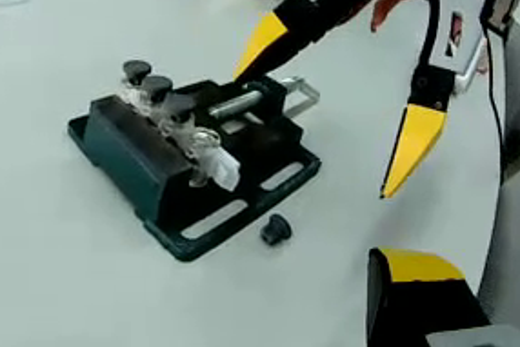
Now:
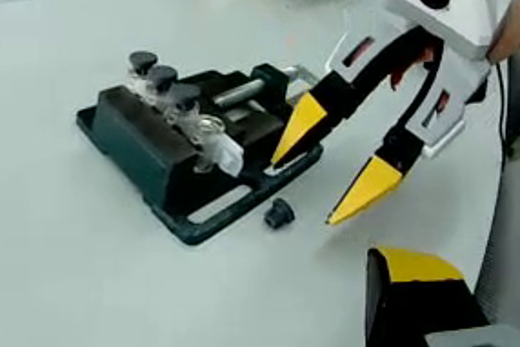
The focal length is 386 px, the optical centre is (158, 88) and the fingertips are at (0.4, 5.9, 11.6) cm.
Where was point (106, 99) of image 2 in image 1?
[98, 109]
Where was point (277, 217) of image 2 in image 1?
[273, 233]
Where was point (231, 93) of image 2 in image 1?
[227, 105]
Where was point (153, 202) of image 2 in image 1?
[146, 216]
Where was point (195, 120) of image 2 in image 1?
[190, 133]
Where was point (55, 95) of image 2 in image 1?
[49, 99]
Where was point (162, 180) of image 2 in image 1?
[156, 195]
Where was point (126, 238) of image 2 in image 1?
[119, 251]
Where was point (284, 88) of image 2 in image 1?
[282, 99]
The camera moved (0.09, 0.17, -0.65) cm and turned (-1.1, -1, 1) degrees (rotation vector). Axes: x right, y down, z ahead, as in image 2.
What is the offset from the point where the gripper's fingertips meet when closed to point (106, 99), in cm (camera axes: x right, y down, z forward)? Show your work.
Same point in image 1: (98, 109)
Lens distortion: small
Corrected for the turn = (98, 109) rotated by (1.1, 1, -1) degrees = (105, 103)
Parallax in y = 103 - 99 = 4 px, too small to triangulate
Depth ≈ 25.4 cm
Right of the camera = (x - centre x) * depth / focal length = (106 - 158) * 25.4 / 386 = -3.4 cm
Down from the camera = (y - centre y) * depth / focal length = (99 - 88) * 25.4 / 386 = 0.7 cm
From the fingertips = (right, down, depth) - fingertips = (-3.4, 0.7, 25.4) - (0.4, 5.9, 11.6) = (-3.8, -5.2, 13.8) cm
Is that point where the fingertips would close? no
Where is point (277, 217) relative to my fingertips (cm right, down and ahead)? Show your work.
Same point in image 1: (273, 233)
Lens distortion: too large to triangulate
Depth ≈ 22.7 cm
Right of the camera ≈ 7.6 cm
Down from the camera ≈ 8.2 cm
From the fingertips = (right, down, depth) - fingertips = (7.6, 8.2, 22.7) - (0.4, 5.9, 11.6) = (7.2, 2.3, 11.1) cm
Is that point where the fingertips would close? no
